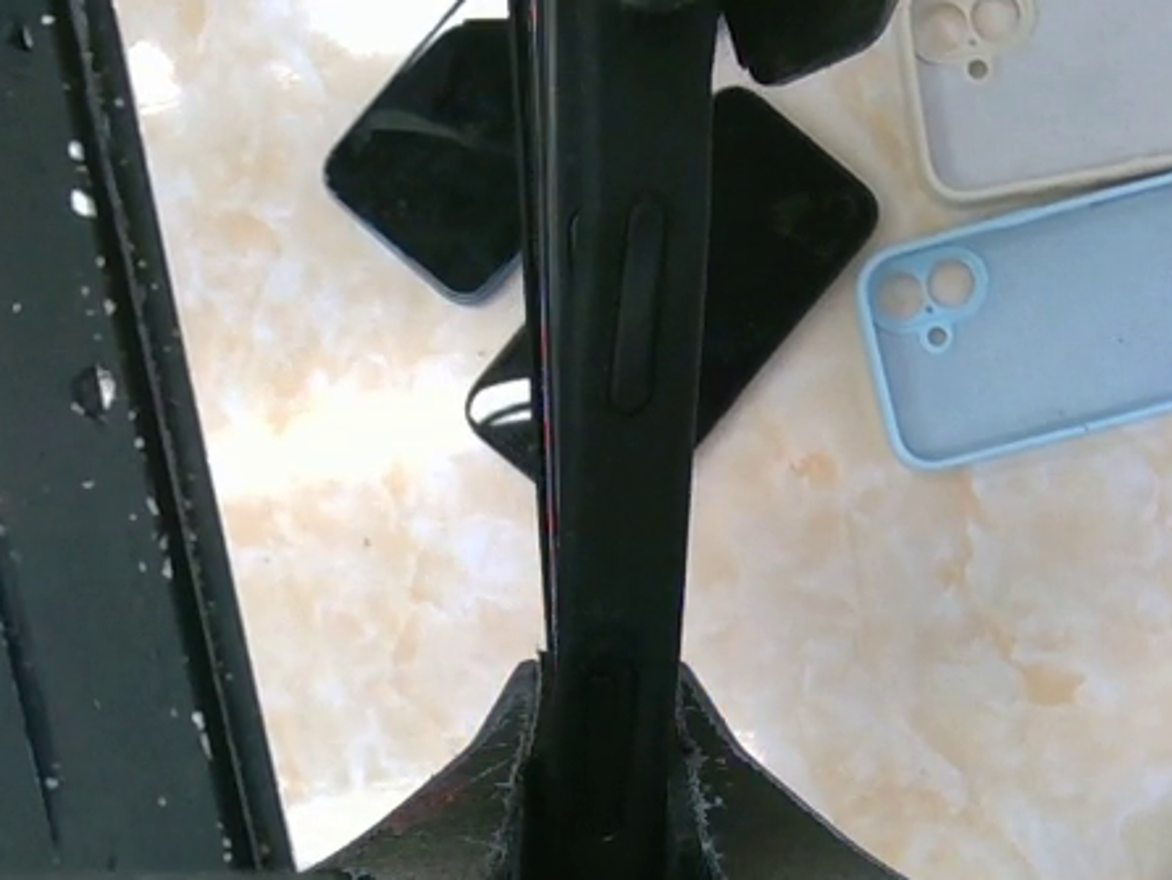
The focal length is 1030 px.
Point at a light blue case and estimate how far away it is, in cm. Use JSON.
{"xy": [1031, 327], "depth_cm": 34.6}
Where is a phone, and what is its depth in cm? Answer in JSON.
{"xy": [792, 214], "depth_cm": 34.4}
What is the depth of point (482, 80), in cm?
34.2
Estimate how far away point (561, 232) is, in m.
0.085
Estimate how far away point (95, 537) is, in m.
0.362
